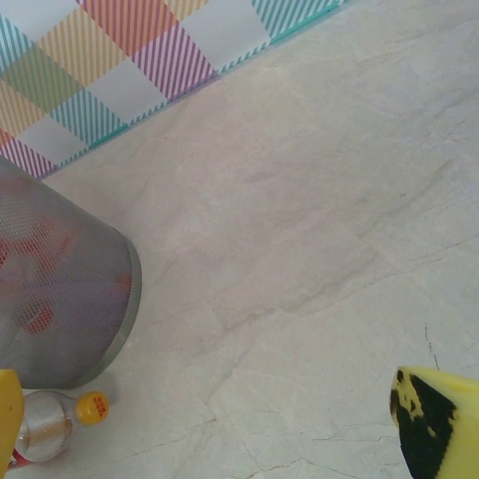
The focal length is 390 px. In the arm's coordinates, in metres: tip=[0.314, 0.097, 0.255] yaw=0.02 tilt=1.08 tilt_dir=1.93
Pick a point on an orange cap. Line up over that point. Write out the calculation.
Orange cap: at (91, 408)
Spot straight below the gripper: (394, 437)
Gap right in the picture: about -0.257 m
Gap up in the picture: about 0.033 m
Picture right, in the arm's axes = (cos(yaw), sin(yaw)) = (cos(0.02), sin(0.02)) = (1.000, 0.020)
Picture up, in the arm's axes = (-sin(yaw), cos(yaw)) = (-0.020, 1.000)
Move = gap right * picture right + gap up * picture up = -0.257 * (1.000, 0.020) + 0.033 * (-0.020, 1.000) = (-0.258, 0.028) m
Target = tip + move = (0.314, 0.097) + (-0.258, 0.028) = (0.056, 0.125) m
Distance to move = sqrt((-0.258)^2 + 0.028^2) = 0.260 m
Lined up before the move (within 0.02 m)? 0.260 >= 0.02, so no
